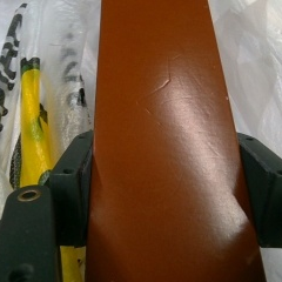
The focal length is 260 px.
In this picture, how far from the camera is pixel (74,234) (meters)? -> Depth: 0.077 m.
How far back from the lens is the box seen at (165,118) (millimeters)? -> That's 91 mm.
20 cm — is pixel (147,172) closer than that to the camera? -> yep
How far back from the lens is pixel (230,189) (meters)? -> Depth: 0.081 m.
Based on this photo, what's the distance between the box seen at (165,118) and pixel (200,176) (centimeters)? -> Around 2.4 cm, point to point.
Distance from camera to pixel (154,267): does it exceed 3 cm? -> yep
